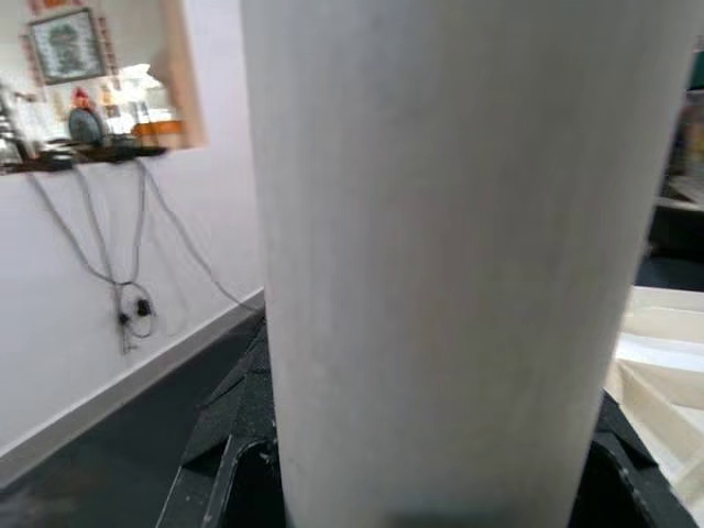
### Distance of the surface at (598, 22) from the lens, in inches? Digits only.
1.7

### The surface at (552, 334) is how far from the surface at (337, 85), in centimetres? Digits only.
3.7

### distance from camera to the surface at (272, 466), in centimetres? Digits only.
6.3

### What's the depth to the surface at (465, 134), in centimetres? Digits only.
4.5

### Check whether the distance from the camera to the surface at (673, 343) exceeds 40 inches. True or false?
False

